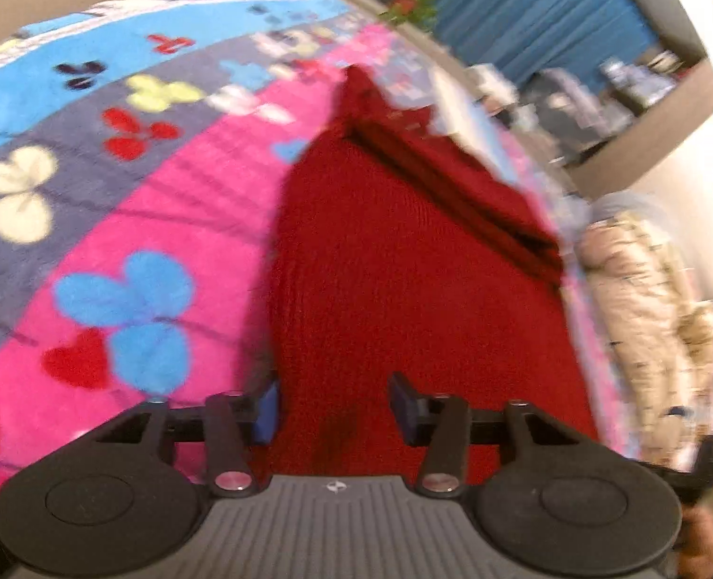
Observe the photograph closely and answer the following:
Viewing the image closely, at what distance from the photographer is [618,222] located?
2.739 feet

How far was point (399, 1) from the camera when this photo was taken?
1546 mm

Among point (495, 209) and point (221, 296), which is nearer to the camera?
point (221, 296)

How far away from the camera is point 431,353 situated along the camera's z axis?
0.820 ft

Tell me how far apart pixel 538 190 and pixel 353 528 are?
1383 mm

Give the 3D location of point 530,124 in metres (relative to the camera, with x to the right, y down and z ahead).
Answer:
(1.129, -1.058, 1.888)

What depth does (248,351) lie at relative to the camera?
175mm

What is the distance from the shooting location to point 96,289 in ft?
0.44

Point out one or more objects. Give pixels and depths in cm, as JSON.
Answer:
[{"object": "sweater", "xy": [396, 285], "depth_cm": 27.1}]

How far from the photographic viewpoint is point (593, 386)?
528 millimetres

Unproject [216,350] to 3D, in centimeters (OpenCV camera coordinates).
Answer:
(-7.0, 3.0, 16.4)

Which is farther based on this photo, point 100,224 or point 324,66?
point 324,66

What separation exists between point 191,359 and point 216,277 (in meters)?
0.05

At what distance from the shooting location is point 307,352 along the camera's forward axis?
0.18 meters

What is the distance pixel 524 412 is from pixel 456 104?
1168 millimetres

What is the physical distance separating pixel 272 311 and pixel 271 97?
0.26 m

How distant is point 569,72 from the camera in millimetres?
1992

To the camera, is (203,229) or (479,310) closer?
(203,229)
